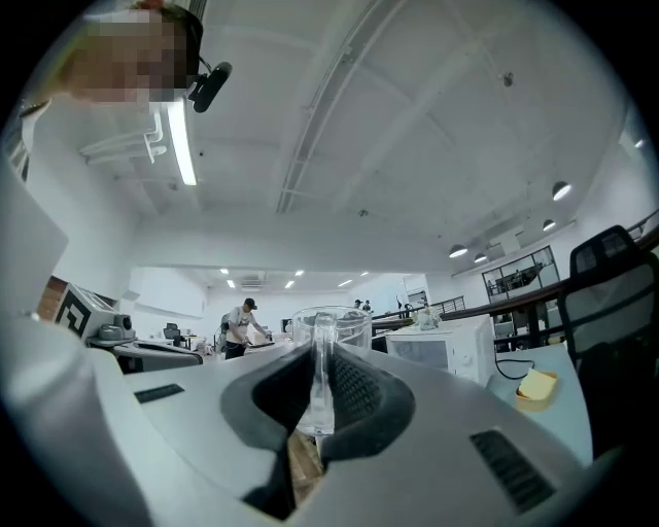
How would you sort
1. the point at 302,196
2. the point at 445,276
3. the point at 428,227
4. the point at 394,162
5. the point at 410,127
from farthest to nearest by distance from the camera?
1. the point at 445,276
2. the point at 428,227
3. the point at 302,196
4. the point at 394,162
5. the point at 410,127

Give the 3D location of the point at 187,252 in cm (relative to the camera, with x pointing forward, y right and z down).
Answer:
(229.4, -261.0, -19.5)

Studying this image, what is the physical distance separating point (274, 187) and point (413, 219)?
3525 mm

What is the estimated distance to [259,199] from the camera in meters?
2.79

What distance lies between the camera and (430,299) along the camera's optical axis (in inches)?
182.03

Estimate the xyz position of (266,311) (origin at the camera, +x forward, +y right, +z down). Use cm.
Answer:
(536.0, -230.7, 177.6)

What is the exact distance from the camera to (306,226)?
10.687 ft

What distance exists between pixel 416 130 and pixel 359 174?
123.1 cm

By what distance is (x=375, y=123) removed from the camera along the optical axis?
1.74m

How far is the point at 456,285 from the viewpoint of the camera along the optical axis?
5315 mm

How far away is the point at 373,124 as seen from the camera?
1755 mm

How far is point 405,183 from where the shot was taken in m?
2.81

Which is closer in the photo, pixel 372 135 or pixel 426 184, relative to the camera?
pixel 372 135

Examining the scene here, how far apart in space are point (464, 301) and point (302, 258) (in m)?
6.46

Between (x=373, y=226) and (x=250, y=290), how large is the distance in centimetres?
491.3

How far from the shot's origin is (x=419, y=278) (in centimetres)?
500.0

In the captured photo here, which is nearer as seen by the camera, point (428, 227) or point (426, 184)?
point (426, 184)
